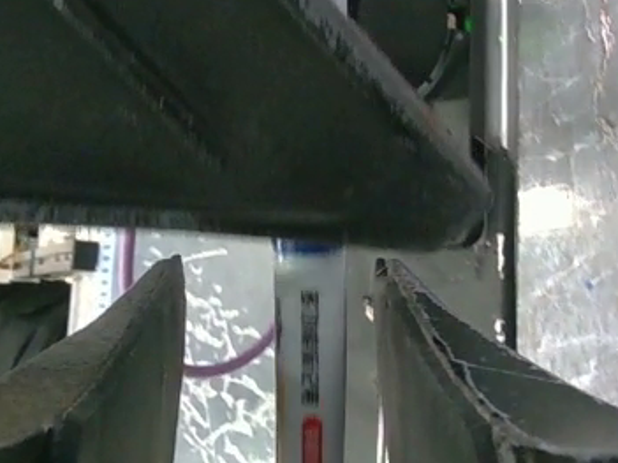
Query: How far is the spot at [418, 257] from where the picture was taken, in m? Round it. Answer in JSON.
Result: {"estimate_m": 0.36}
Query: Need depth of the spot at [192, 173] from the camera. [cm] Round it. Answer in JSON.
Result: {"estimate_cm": 10}
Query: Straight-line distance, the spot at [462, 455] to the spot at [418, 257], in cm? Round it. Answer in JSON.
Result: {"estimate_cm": 29}
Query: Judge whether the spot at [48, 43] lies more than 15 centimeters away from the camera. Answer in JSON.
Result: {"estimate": false}
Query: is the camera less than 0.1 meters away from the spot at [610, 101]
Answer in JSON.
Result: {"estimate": false}
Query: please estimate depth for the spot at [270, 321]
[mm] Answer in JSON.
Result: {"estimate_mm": 463}
